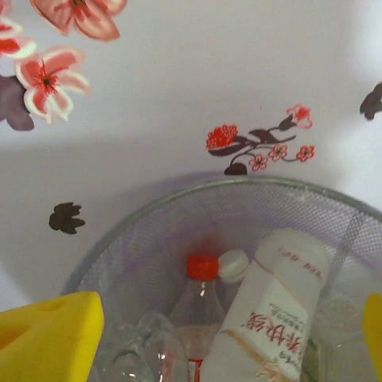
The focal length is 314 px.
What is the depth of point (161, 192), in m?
0.318
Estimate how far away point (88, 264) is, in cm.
19.6
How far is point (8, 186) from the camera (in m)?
0.270
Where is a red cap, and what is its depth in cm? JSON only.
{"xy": [203, 267], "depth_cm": 30.2}
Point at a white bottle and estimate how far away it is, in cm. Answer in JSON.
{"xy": [280, 307], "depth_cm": 22.5}
